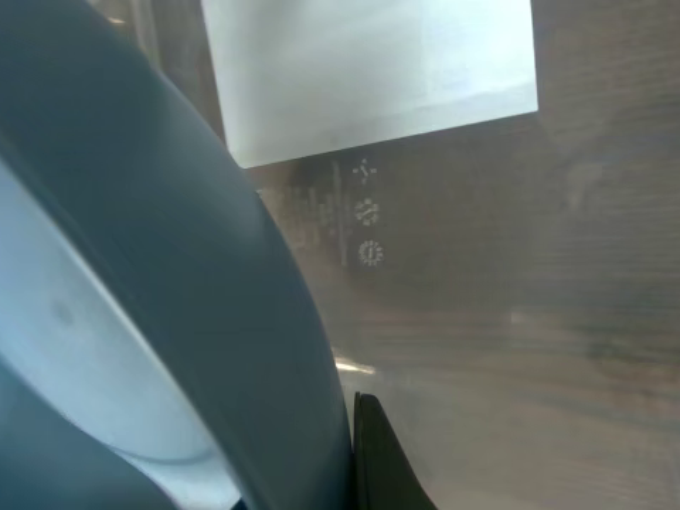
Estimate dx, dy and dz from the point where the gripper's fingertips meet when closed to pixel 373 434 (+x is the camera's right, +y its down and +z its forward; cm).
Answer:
(0.8, -0.6, -2.0)

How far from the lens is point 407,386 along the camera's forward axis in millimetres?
185

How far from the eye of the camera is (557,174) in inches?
5.57

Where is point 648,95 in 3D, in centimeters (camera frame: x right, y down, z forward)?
(8.4, -4.3, 12.6)

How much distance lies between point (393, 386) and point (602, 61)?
13.3cm

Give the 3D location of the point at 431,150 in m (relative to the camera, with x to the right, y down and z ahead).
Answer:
(0.031, -0.036, 0.159)

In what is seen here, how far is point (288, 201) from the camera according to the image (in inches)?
7.71

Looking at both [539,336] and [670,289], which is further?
[539,336]

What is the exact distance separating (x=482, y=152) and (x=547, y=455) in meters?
0.107

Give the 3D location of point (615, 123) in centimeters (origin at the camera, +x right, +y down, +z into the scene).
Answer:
(7.8, -3.7, 13.1)

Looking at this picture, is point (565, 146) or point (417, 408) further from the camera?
point (417, 408)

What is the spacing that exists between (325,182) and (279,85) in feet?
0.143

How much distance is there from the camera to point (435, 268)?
16.8 centimetres

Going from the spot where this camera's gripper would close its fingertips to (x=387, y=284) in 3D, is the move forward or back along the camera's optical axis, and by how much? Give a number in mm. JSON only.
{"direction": "forward", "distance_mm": 85}

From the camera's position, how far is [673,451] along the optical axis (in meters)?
0.141

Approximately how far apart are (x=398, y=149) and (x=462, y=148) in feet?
0.075

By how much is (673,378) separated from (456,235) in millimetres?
76

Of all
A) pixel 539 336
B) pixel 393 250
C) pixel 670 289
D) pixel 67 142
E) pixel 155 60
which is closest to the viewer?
pixel 67 142

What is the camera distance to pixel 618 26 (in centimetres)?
12.6

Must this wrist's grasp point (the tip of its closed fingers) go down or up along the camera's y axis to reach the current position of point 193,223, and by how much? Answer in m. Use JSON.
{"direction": "up", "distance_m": 0.039}

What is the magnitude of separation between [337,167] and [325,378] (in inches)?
4.74

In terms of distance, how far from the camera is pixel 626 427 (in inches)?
5.76

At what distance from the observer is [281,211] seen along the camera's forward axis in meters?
0.199

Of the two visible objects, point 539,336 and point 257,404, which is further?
point 539,336

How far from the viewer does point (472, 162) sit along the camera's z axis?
0.153 meters

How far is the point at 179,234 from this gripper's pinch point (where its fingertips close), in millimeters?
56

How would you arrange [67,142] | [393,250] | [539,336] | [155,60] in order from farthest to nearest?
[155,60], [393,250], [539,336], [67,142]
